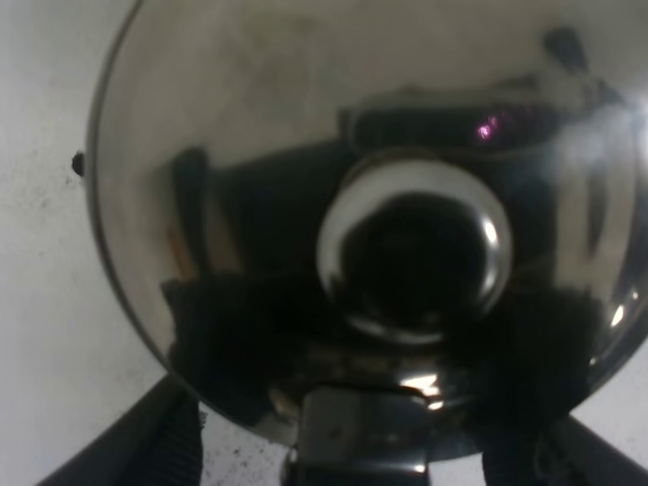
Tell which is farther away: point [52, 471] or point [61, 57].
That's point [52, 471].
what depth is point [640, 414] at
18.0 cm.
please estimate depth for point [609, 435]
I'd say 18.3 cm.
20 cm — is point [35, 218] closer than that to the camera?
yes
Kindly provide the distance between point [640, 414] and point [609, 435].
Somewhere around 1.1 cm.
